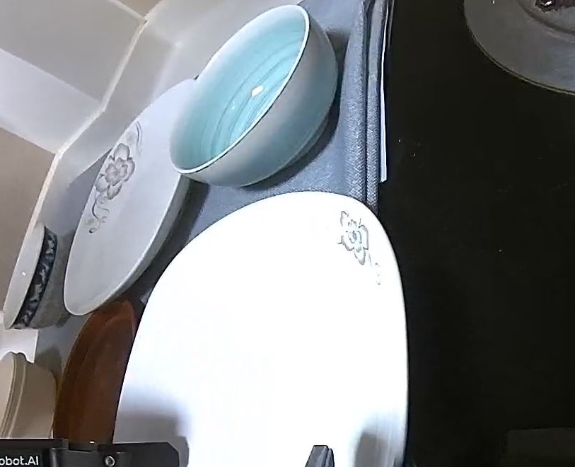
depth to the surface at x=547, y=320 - 6.1 in
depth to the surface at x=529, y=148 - 7.4 in
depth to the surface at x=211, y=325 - 9.3 in
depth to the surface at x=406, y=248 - 8.4 in
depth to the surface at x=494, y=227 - 7.3 in
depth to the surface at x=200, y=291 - 9.5 in
